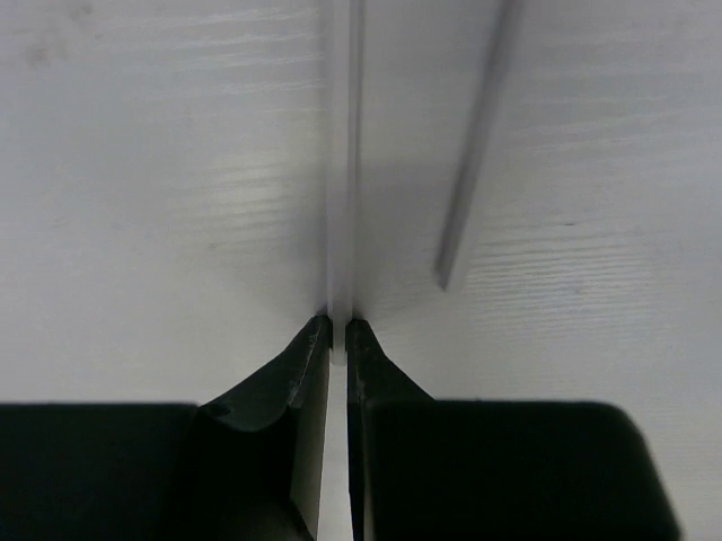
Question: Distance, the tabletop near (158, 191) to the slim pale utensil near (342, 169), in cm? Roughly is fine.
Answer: About 5 centimeters

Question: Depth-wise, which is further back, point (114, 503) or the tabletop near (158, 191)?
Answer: The tabletop near (158, 191)

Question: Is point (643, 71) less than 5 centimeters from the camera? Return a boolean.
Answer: False

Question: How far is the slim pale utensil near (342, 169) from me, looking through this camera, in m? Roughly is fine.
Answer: About 0.11 meters

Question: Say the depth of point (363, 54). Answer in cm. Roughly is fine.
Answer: About 10 centimeters

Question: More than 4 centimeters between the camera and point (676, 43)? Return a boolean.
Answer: True

